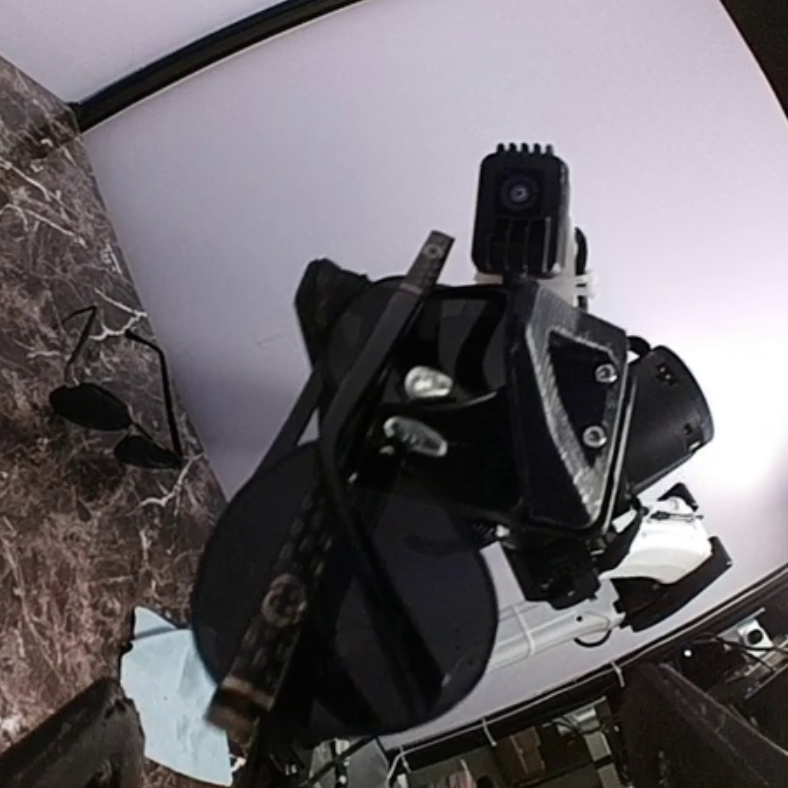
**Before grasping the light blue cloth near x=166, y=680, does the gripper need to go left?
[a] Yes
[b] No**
a

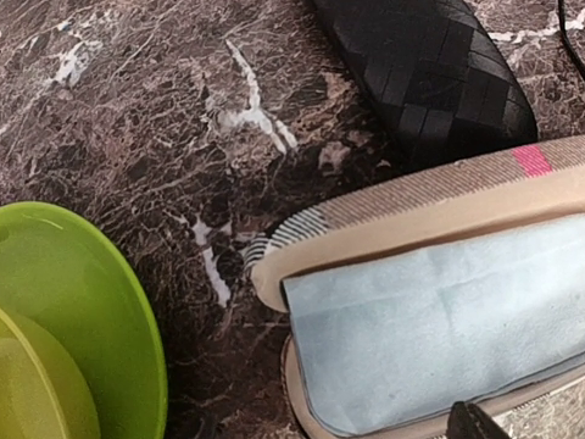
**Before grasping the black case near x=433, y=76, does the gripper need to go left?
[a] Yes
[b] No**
b

